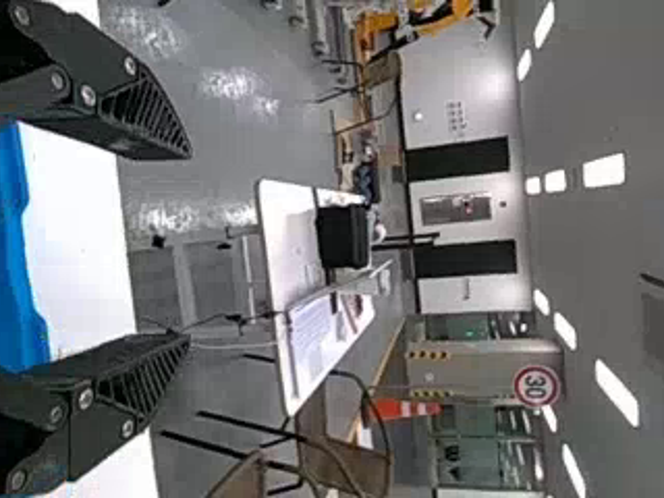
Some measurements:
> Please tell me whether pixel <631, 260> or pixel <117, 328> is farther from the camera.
Pixel <631, 260>
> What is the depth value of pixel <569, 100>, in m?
5.75 m
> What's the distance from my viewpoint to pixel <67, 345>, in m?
0.45 m
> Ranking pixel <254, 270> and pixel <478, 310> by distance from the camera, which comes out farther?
Pixel <478, 310>
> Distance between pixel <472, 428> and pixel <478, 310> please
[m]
2.84 m
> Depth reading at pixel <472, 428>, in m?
9.76 m
